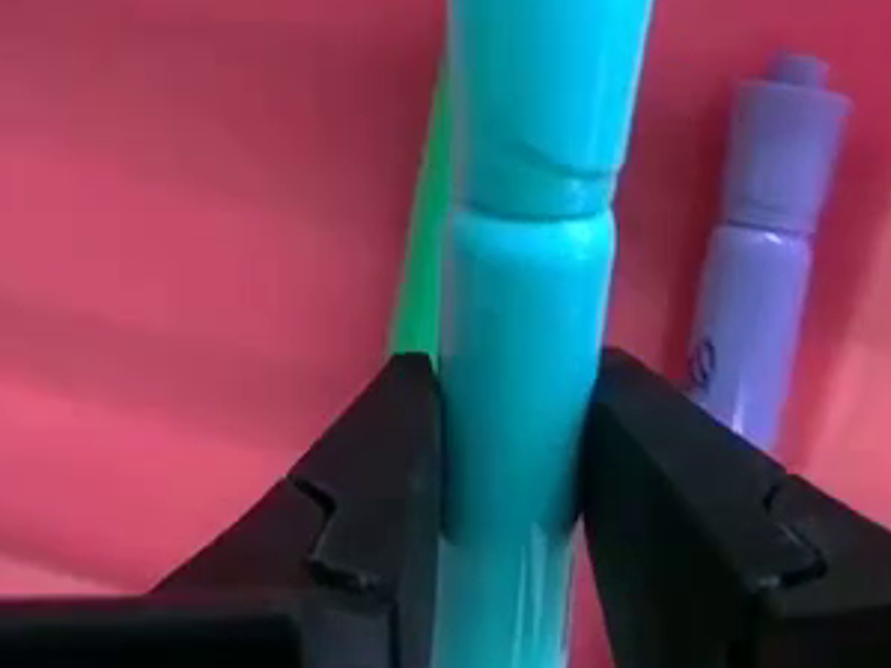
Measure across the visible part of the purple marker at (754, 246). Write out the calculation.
Real size ≈ 1.7 cm
Opposite edges: (710, 238), (812, 258)
Apparent size = √((812 − 710)² + (258 − 238)²) = 104 px
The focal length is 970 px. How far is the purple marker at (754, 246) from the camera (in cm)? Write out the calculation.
Distance from the camera = focal length × real size / apparent size = 970 × 1.7 / 104 = 15.9 cm
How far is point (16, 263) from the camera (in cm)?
17.4
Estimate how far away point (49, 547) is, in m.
0.18
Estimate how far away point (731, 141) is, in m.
0.16
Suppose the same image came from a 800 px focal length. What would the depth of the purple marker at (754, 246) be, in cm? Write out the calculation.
Distance from the camera = focal length × real size / apparent size = 800 × 1.7 / 104 = 13.1 cm
